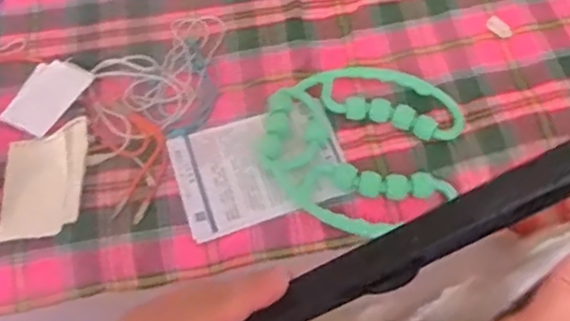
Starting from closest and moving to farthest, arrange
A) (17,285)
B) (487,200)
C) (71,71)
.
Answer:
(487,200)
(17,285)
(71,71)

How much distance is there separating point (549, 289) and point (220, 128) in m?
0.617

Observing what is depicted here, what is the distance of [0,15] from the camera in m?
0.988

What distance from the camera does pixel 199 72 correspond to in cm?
93.7

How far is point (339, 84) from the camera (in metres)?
0.912

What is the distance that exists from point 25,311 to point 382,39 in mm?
589

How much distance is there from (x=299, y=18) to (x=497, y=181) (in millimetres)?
696

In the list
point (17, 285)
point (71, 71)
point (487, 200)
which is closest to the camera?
point (487, 200)

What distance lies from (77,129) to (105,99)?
0.201 ft

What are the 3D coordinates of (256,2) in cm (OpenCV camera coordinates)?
(-4.3, -24.2, 99.1)

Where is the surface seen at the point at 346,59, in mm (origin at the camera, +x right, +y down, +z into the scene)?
(89, -146, 933)

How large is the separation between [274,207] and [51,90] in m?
0.347

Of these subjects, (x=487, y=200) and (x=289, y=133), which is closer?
(x=487, y=200)

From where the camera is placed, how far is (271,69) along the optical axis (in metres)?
0.927

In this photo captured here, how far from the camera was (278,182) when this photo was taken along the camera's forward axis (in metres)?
0.834

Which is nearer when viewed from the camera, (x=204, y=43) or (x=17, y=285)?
(x=17, y=285)

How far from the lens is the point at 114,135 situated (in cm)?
88.8

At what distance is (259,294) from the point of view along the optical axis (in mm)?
370

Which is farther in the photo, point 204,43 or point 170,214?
point 204,43

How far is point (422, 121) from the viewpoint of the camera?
87.1 cm

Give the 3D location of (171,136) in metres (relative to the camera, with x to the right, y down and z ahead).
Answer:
(-0.150, -0.033, 0.890)

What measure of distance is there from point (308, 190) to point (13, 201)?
0.365 m

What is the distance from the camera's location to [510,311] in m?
0.329
